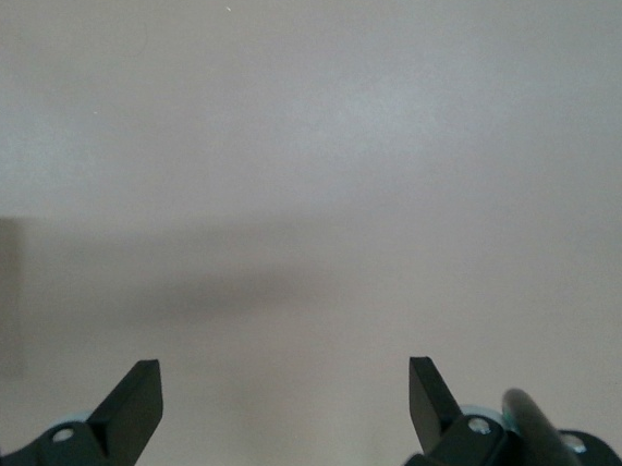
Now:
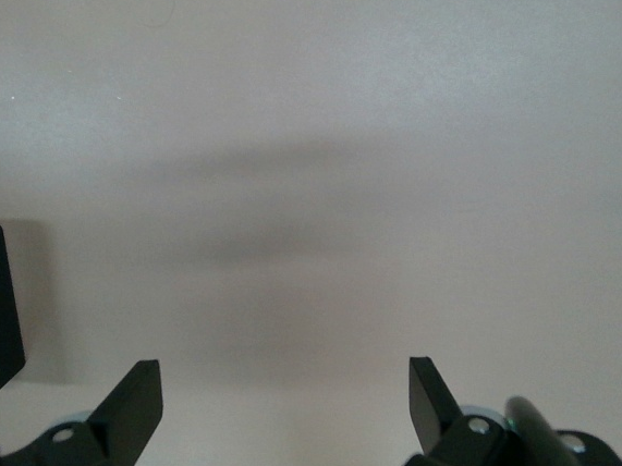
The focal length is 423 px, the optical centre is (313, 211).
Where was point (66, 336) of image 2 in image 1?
[29, 331]
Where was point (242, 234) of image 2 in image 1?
[199, 229]
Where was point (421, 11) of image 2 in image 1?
[341, 51]
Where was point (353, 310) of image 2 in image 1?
[294, 294]
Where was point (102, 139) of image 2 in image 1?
[79, 147]
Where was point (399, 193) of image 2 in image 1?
[329, 191]
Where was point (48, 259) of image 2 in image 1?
[17, 256]
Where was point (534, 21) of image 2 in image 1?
[424, 61]
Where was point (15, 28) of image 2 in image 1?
[8, 54]
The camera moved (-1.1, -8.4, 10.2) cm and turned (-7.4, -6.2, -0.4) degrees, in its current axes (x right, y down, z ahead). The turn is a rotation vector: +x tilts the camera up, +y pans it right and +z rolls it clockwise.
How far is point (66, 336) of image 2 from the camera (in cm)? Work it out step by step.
In image 1: (29, 331)
Lens distortion: small
Corrected for the turn = (29, 331) rotated by (7.4, 6.2, 0.4) degrees = (97, 267)
Disparity in y = 267 - 336 = -69 px
Pixels from centre = 267 - 211 = 56 px
Depth = (focal length × move down - pixels from centre × move ahead) / disparity = (423 × (-8.4) - 56 × 10.2) / (-69) = (-3553.2 - 571.2) / (-69) = -4124.4 / (-69) = 59.8 cm
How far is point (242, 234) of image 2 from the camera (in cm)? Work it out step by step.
In image 1: (199, 229)
Lens distortion: small
Corrected for the turn = (199, 229) rotated by (7.4, 6.2, 0.4) degrees = (247, 174)
Disparity in y = 174 - 234 = -60 px
Pixels from centre = 174 - 211 = -37 px
Depth = (focal length × move down - pixels from centre × move ahead) / disparity = (423 × (-8.4) - (-37) × 10.2) / (-60) = (-3553.2 - (-377.4)) / (-60) = -3175.8 / (-60) = 52.9 cm
